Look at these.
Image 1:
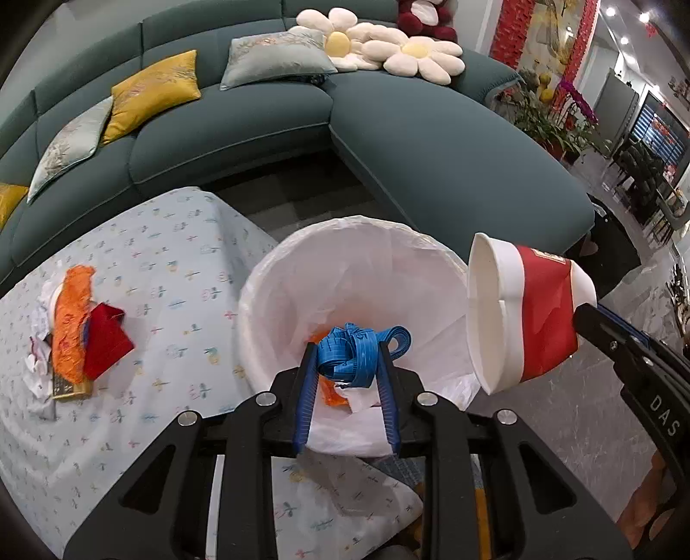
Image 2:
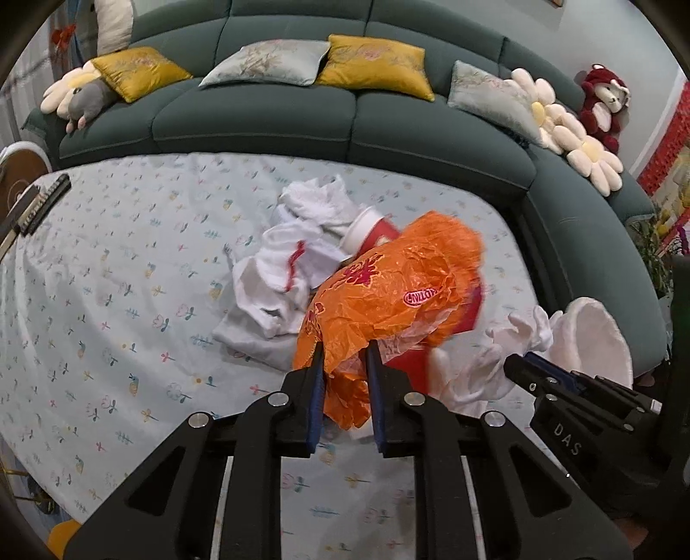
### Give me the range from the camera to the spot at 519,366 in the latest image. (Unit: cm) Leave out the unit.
14.0

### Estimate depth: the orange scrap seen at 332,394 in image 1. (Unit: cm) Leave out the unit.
34.8

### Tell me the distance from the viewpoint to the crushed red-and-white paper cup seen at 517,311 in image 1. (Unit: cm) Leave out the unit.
11.5

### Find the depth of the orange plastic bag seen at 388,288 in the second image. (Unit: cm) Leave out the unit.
12.7

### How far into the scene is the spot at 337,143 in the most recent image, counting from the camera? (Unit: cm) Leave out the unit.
73.1

